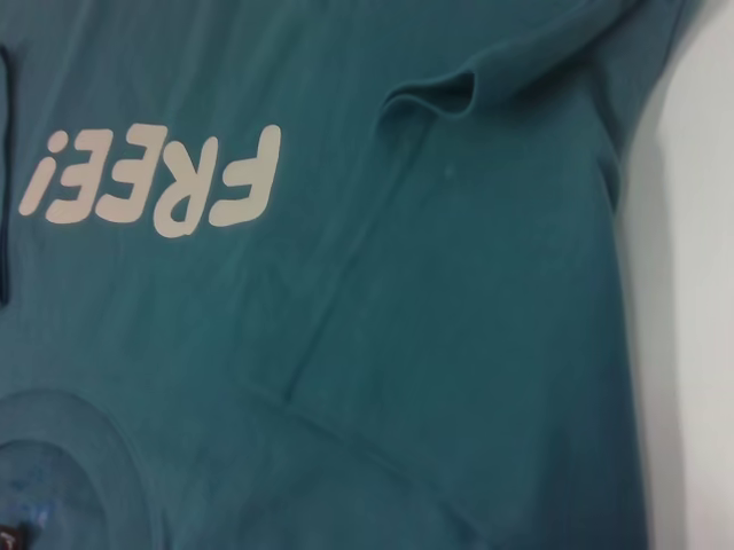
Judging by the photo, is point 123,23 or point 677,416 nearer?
point 677,416

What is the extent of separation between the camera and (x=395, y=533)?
226 mm

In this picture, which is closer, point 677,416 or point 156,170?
point 677,416

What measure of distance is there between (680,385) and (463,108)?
0.392 feet

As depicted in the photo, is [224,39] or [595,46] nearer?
[595,46]

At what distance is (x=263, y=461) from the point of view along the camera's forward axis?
261 millimetres

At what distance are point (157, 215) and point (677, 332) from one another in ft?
0.771

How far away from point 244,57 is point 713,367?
0.247 meters

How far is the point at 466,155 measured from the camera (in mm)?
254

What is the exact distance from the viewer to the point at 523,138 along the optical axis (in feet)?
0.791

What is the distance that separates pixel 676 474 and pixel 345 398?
110 millimetres

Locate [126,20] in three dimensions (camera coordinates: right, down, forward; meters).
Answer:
(-0.139, -0.146, 0.396)

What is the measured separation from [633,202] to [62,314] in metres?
0.267

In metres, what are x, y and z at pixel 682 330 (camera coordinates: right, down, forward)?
(0.092, 0.016, 0.209)

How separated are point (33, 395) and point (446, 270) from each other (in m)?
0.216

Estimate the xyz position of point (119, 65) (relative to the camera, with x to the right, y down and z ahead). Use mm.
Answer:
(-140, -117, 386)

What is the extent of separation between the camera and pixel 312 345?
0.266m

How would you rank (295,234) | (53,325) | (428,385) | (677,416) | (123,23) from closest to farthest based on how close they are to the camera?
1. (677,416)
2. (428,385)
3. (295,234)
4. (53,325)
5. (123,23)

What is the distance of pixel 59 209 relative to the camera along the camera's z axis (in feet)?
1.221

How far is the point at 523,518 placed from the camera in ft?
0.667

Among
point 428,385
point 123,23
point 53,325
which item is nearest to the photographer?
point 428,385

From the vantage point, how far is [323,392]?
0.257 m

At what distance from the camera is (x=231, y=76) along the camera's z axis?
338 mm
